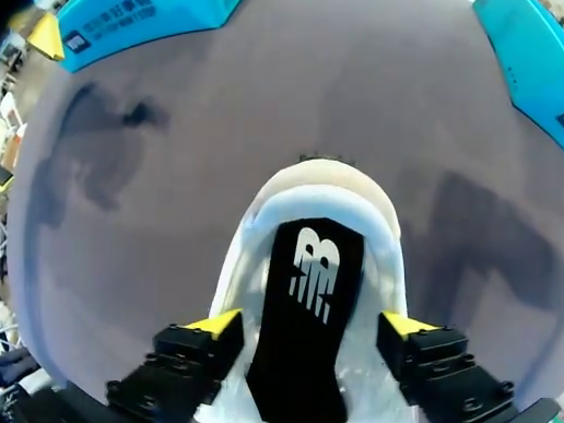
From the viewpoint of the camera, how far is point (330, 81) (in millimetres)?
193

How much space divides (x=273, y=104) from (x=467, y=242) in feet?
0.750

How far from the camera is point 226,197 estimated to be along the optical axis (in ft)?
0.626

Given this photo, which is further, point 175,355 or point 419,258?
point 419,258

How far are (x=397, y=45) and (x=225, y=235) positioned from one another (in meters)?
0.280

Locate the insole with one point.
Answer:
(312, 325)

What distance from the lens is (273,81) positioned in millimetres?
197

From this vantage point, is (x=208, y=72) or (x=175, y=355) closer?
(x=175, y=355)

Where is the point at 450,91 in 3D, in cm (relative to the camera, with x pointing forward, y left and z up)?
(18.4, -18.5, 14.5)

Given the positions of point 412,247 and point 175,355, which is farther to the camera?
point 412,247

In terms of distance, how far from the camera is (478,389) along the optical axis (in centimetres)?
3.1

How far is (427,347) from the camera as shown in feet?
0.185

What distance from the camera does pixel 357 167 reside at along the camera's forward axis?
185 millimetres

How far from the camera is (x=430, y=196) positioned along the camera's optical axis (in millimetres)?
178

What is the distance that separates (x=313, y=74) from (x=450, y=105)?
0.154 metres

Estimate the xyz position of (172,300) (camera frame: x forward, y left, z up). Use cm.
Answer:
(18.7, 10.6, -8.0)

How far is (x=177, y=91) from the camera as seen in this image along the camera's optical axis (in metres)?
0.205

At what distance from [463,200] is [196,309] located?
27.6cm
